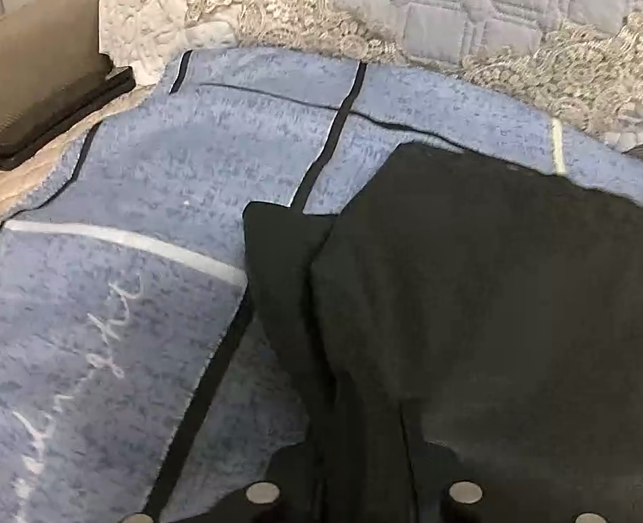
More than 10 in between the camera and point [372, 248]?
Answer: nope
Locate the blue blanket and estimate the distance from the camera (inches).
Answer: [51, 354], 5.4 in
